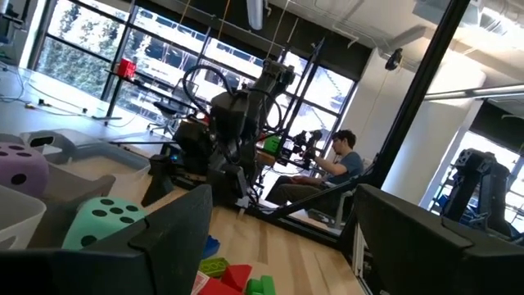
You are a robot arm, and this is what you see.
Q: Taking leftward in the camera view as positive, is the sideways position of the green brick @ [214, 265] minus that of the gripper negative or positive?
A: positive
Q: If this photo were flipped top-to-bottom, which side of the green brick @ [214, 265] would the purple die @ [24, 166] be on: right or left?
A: left
